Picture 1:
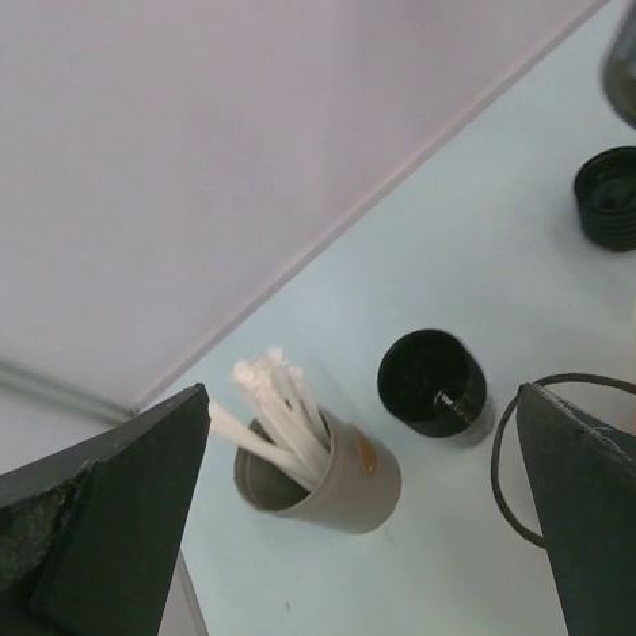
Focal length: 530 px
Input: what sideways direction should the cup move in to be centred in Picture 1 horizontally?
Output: left
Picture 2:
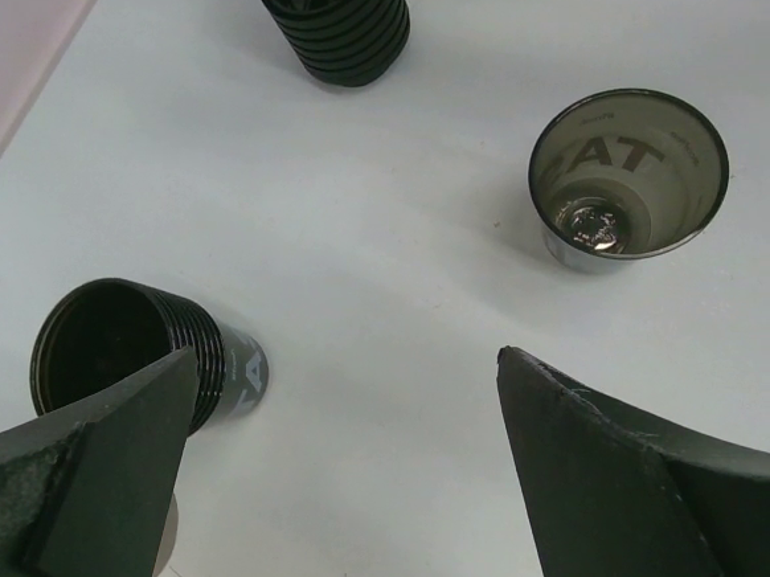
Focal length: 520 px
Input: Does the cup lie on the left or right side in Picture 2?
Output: right
